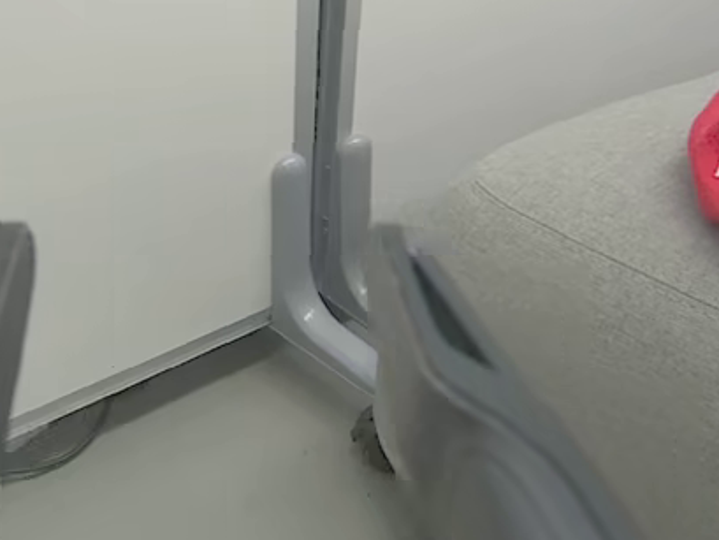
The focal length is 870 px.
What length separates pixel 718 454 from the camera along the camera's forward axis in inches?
17.22

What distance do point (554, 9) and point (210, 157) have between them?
0.456 meters

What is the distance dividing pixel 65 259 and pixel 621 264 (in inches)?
16.56

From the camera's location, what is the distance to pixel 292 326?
2.874ft

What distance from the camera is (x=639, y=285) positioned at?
0.474m

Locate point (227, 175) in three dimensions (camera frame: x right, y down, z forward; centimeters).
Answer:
(-11.7, -8.5, 75.7)

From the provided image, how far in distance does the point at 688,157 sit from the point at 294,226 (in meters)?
0.415

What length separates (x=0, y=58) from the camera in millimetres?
566

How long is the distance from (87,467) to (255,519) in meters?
0.166

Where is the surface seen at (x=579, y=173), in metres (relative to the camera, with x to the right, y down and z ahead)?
(0.131, -0.060, 0.544)

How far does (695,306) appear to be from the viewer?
1.489 ft

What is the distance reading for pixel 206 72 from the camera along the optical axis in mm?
692

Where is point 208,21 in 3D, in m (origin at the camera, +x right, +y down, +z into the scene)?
(-0.121, -0.201, 0.673)

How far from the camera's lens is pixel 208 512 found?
29.59 inches

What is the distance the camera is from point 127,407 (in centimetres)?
85.0

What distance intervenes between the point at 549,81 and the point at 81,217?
58.9cm

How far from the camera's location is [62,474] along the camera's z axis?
77.2 centimetres
